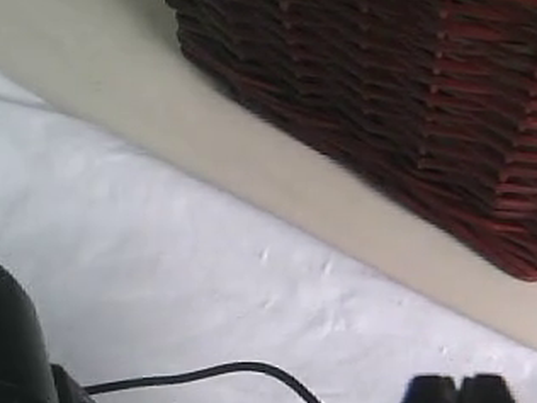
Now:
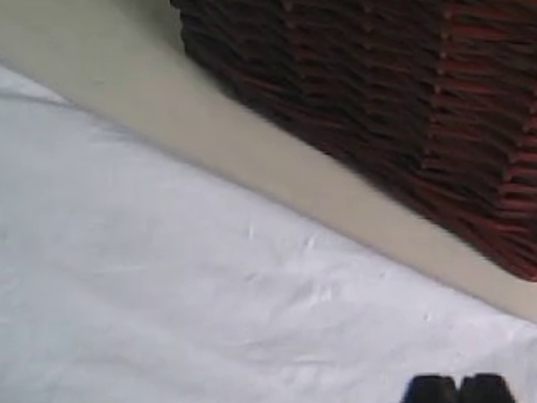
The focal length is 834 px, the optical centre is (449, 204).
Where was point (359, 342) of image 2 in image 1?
[355, 342]
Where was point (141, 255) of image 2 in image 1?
[138, 255]
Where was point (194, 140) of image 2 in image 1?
[191, 140]
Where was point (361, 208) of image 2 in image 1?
[357, 208]
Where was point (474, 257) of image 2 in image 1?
[471, 257]
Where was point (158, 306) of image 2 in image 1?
[154, 307]
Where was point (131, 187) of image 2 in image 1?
[127, 187]
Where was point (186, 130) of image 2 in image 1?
[182, 130]
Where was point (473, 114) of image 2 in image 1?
[469, 114]
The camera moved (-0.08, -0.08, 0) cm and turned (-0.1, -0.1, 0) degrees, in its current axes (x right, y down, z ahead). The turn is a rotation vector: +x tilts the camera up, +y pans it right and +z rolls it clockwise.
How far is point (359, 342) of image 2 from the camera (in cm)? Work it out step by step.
Match in image 1: (355, 342)
Lens distortion: small
With the camera's turn undone = (355, 342) rotated by (0.1, 0.1, 0) degrees = (357, 340)
Disparity in x = 357 - 359 = -2 px, too small to triangulate
Estimated depth ~ 42.9 cm
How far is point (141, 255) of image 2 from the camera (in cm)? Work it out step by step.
Match in image 1: (138, 255)
Lens distortion: small
With the camera's turn undone = (138, 255) rotated by (0.1, 0.1, 0) degrees = (140, 254)
Disparity in x = 140 - 141 = -1 px, too small to triangulate
Estimated depth ~ 44.2 cm
